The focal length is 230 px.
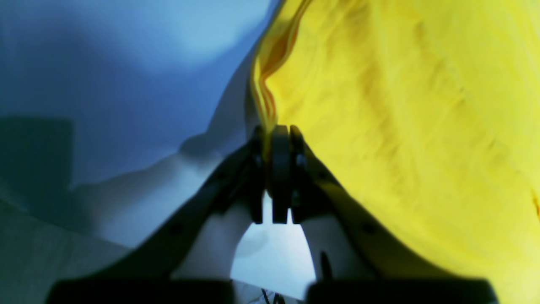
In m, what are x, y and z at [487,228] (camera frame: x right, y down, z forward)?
(0.200, 0.069, 0.212)

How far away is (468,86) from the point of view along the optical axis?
17.8 cm

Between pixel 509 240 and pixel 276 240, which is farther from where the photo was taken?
pixel 509 240

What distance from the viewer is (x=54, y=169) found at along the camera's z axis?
0.349 ft

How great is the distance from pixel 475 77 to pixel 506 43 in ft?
0.14

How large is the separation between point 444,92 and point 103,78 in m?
0.21

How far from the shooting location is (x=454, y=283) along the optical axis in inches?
1.56

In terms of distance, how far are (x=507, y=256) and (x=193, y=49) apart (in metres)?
0.34

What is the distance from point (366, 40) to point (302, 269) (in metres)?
0.16

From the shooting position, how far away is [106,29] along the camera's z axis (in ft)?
0.35

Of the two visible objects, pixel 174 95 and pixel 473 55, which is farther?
pixel 473 55

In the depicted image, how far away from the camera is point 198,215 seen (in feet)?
0.22

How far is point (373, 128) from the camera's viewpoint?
0.15m

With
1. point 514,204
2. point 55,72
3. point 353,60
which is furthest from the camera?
point 514,204

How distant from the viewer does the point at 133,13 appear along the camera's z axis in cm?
10.8

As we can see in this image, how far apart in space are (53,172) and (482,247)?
1.082 feet

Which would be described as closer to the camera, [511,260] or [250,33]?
[250,33]

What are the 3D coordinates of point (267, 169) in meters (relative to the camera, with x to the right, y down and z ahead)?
(-0.003, 0.006, 0.102)

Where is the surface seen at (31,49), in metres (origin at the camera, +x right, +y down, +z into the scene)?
(-0.107, -0.046, 0.098)

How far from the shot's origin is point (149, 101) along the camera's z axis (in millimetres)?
114

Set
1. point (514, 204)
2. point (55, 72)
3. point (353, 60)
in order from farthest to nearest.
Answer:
point (514, 204) > point (353, 60) > point (55, 72)

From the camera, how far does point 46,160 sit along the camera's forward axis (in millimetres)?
105

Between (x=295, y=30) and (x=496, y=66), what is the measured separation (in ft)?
0.60
